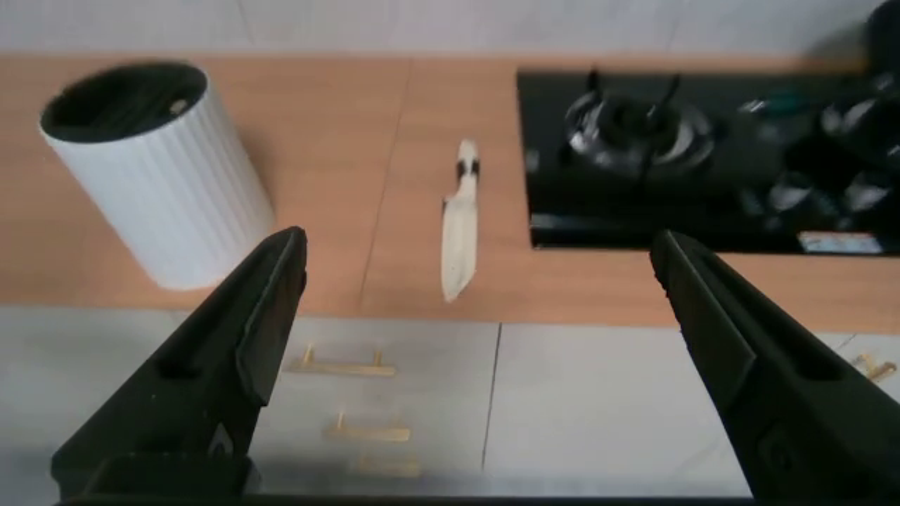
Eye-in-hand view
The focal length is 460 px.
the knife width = 43 mm.
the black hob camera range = 649 mm.
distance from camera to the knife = 560 mm.
